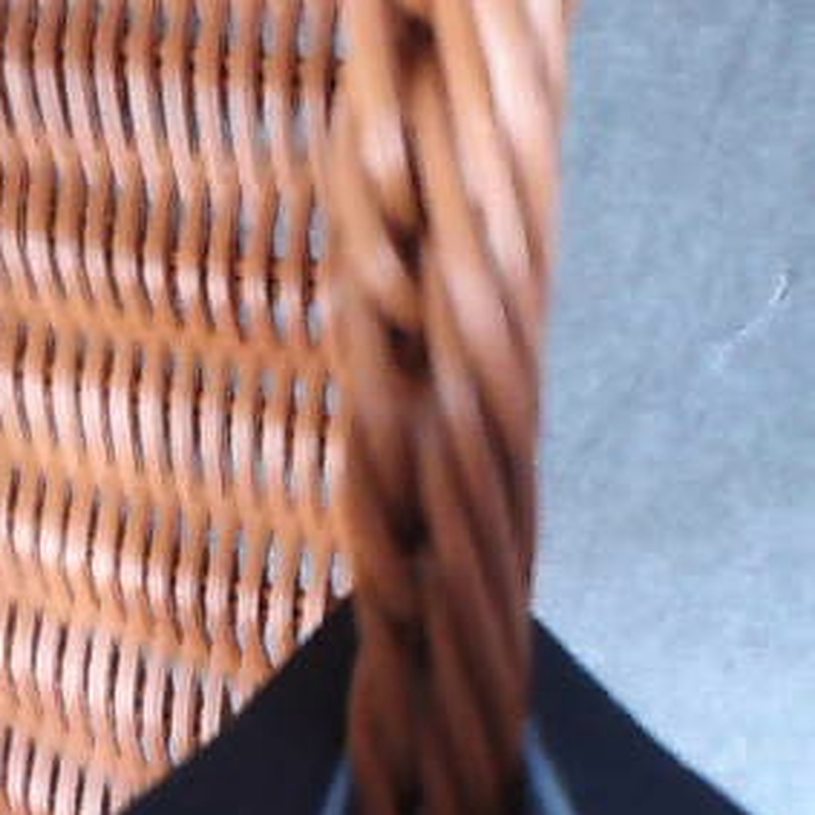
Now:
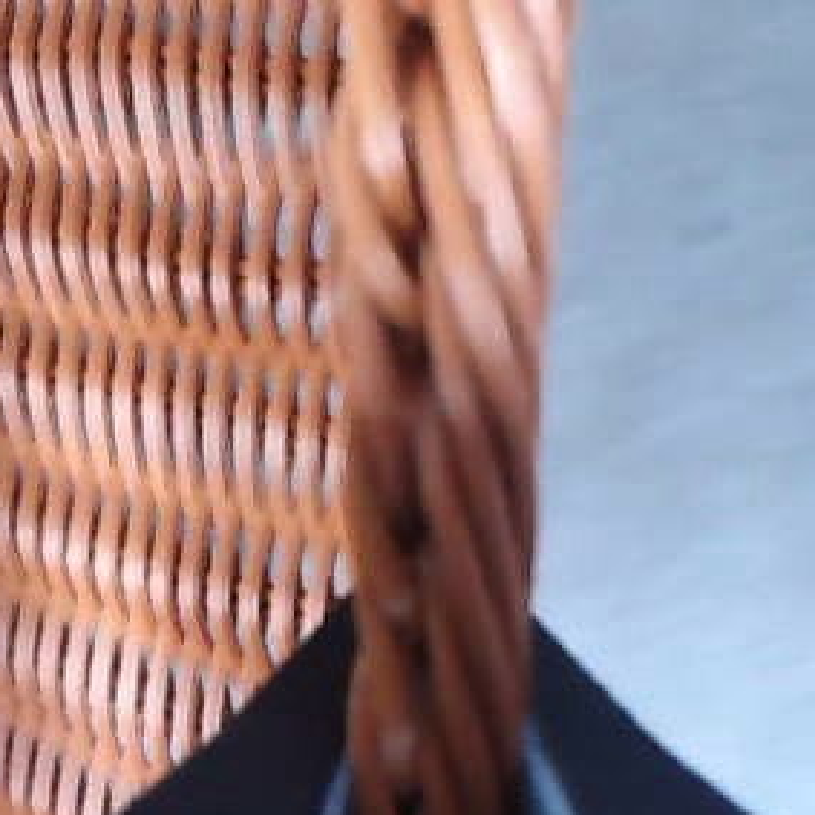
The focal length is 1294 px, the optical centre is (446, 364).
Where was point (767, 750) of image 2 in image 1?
out of view
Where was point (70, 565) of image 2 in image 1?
moved
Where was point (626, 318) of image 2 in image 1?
out of view
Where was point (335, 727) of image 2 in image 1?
on the gripper
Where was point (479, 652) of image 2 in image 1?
on the gripper
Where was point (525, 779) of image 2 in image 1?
on the gripper
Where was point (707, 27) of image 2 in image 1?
out of view
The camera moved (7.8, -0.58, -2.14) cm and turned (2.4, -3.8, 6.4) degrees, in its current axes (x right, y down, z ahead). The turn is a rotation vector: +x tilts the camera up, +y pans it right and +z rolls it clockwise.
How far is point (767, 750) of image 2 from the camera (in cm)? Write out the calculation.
In image 1: out of view, so can't triangulate
Estimated depth ≈ 28.2 cm
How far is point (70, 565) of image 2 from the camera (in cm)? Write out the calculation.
In image 1: it moved, so can't triangulate
Estimated depth ≈ 19.1 cm
